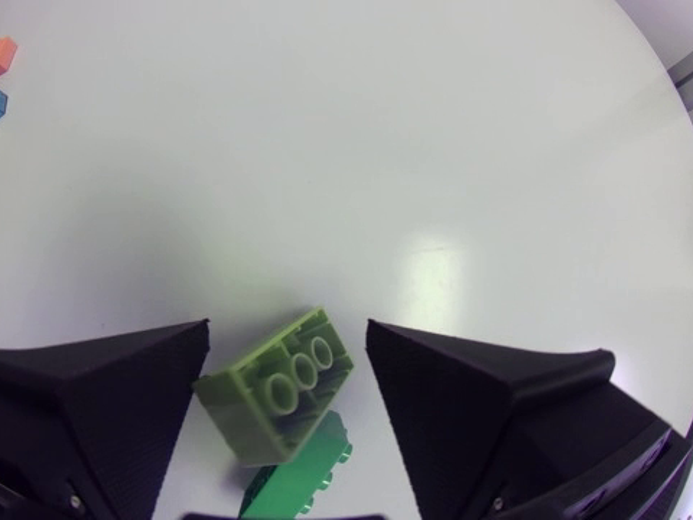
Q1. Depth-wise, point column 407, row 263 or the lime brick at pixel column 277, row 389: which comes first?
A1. the lime brick at pixel column 277, row 389

